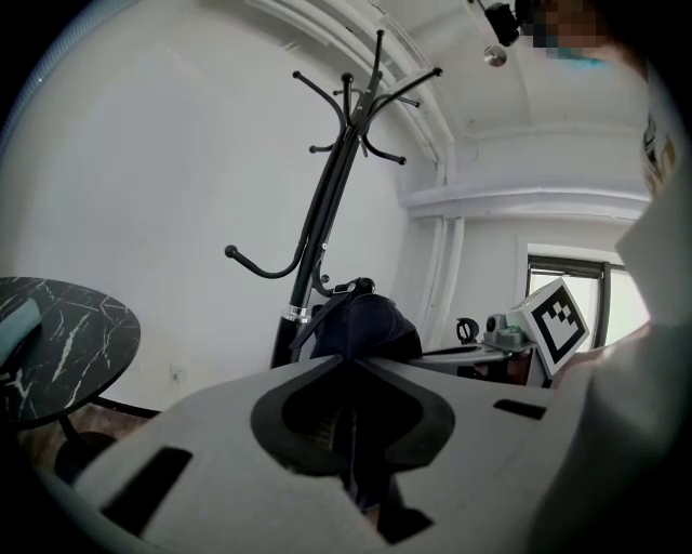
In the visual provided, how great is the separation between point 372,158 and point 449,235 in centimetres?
101.9

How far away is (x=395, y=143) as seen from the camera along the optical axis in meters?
1.398

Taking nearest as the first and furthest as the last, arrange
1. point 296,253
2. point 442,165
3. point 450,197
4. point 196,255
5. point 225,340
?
point 296,253 < point 196,255 < point 225,340 < point 450,197 < point 442,165

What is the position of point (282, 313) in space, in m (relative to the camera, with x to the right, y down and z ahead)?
(-0.107, 0.063, 0.260)

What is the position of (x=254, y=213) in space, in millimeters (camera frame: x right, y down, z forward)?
(-472, -317, 744)

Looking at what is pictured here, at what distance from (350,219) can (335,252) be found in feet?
0.924

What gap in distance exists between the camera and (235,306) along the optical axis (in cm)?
72.9

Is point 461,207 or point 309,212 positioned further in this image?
point 461,207

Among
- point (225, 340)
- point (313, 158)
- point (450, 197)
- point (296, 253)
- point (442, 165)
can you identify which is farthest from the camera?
point (442, 165)

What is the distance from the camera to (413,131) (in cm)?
139.0

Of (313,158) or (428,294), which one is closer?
(313,158)

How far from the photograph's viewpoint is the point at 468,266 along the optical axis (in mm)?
1306

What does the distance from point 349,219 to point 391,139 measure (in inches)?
43.83

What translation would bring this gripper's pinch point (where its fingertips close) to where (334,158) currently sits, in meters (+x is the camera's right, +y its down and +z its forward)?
(-0.031, -0.279, 0.165)

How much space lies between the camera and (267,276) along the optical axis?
9.84 inches

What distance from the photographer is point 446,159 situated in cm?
137.8

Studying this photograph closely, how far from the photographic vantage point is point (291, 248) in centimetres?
89.6

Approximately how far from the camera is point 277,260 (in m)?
0.852

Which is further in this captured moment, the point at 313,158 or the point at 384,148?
the point at 384,148

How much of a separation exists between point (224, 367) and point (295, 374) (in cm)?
98.7

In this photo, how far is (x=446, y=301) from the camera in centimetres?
128.6

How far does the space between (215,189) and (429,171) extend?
2.139 metres

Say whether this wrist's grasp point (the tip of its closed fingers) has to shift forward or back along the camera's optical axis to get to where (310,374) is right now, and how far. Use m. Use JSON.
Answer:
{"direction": "back", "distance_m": 0.029}

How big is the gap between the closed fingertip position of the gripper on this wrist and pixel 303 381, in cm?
4.7

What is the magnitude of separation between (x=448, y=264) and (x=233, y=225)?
1655 millimetres

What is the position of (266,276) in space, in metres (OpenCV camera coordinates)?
(-0.130, 0.002, 0.249)

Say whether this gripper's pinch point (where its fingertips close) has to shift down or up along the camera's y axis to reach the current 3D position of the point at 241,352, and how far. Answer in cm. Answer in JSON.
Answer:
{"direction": "down", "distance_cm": 36.7}
